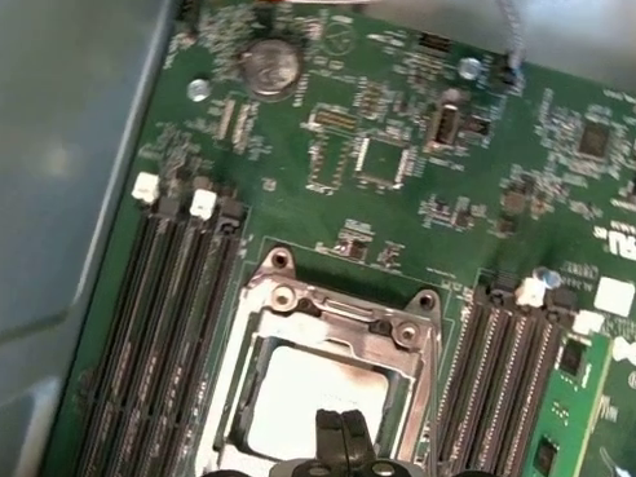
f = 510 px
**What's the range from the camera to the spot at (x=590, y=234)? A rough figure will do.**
Depth: 189 millimetres.

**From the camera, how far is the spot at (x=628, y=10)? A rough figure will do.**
I'd say 203 millimetres.

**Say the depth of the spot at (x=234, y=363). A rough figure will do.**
Looks like 186 millimetres.

